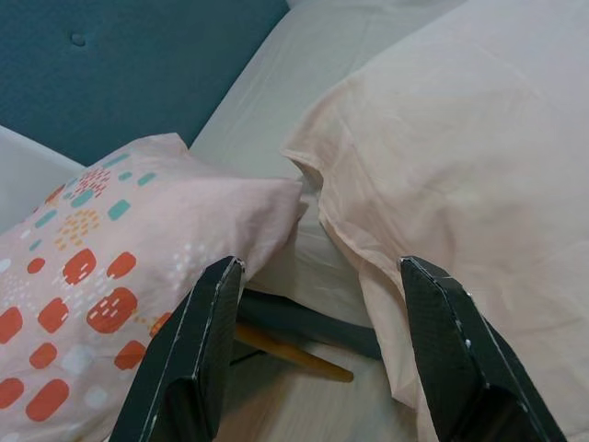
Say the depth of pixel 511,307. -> In camera coordinates, pixel 511,307 has a depth of 0.212 m.
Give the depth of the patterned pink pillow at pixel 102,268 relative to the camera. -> From where the picture was taken, the patterned pink pillow at pixel 102,268 is about 0.364 m away.
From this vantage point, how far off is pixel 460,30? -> The camera sees pixel 460,30 at a depth of 0.282 m.
